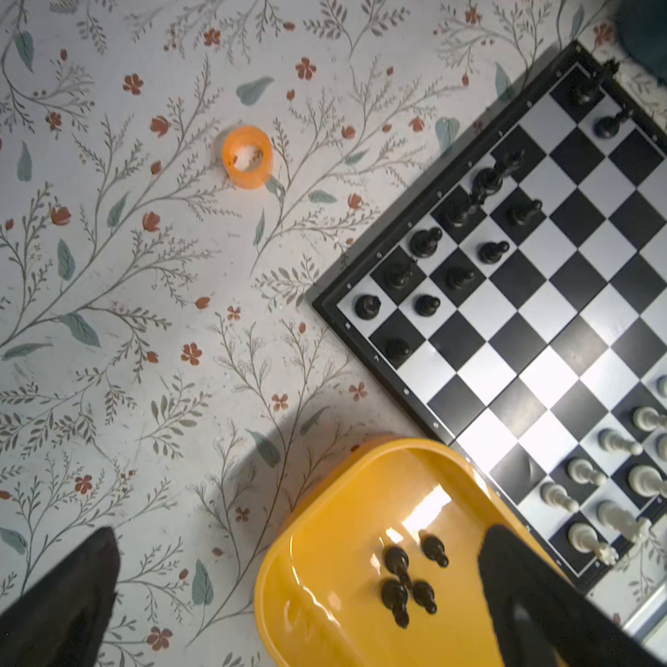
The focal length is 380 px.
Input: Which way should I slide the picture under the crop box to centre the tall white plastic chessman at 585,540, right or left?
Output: Left.
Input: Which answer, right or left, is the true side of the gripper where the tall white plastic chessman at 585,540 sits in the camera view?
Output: Right.
